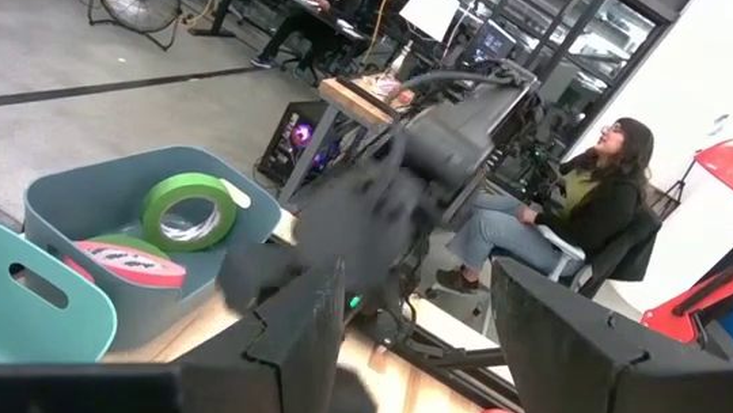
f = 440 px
width of the green tape roll seen at <185, 186> in centimetres? Don't use digits.
Answer: Twelve centimetres
How far is the green tape roll seen at <185, 186> from the smooth rounded bin seen at <83, 201> in centimetres? Don't use digits.
Answer: Eleven centimetres
